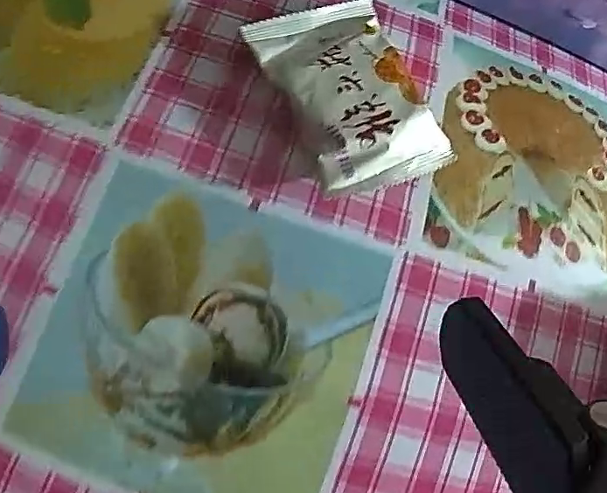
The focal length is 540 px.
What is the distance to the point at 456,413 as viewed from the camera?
0.198 metres

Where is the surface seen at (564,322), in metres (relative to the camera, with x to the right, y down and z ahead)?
(0.116, 0.038, 0.218)

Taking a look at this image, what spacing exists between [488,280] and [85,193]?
0.167m

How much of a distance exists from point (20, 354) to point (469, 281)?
0.175 metres

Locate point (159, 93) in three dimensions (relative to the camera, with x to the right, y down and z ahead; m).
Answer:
(-0.060, -0.064, 0.213)

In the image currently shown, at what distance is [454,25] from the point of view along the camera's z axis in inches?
10.09

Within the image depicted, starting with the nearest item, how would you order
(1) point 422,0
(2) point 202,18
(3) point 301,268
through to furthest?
1. (3) point 301,268
2. (2) point 202,18
3. (1) point 422,0

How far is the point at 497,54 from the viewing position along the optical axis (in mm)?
255

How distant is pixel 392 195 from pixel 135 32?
0.135 metres

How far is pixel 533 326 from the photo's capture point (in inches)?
8.44

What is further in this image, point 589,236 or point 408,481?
point 589,236

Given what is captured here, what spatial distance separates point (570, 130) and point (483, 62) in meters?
0.058

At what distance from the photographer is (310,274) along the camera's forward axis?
8.01 inches

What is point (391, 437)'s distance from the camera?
0.629 feet

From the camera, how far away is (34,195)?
0.191m

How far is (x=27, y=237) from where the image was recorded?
0.185 meters

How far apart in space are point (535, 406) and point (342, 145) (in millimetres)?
139

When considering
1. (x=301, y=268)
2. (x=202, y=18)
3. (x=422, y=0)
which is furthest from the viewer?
(x=422, y=0)

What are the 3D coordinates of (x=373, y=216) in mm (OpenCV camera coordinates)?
(28, -12, 214)

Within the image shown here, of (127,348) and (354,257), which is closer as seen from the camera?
(127,348)

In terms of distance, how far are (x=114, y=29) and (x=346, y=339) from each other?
16.8cm

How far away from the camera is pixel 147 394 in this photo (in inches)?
7.07

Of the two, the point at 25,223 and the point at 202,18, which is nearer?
the point at 25,223
